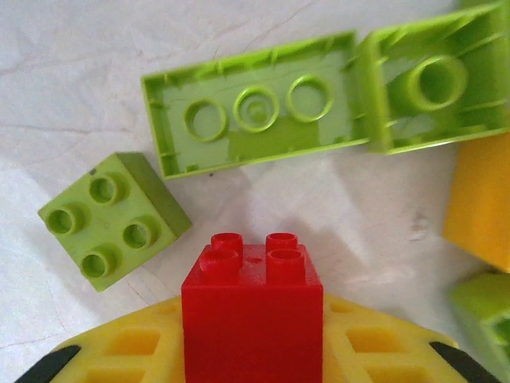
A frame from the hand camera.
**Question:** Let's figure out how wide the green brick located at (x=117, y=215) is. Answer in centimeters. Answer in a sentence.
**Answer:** The physical width of the green brick located at (x=117, y=215) comes out to 3.5 cm.

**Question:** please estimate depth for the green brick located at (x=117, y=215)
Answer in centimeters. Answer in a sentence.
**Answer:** The depth of the green brick located at (x=117, y=215) is 9.2 cm.

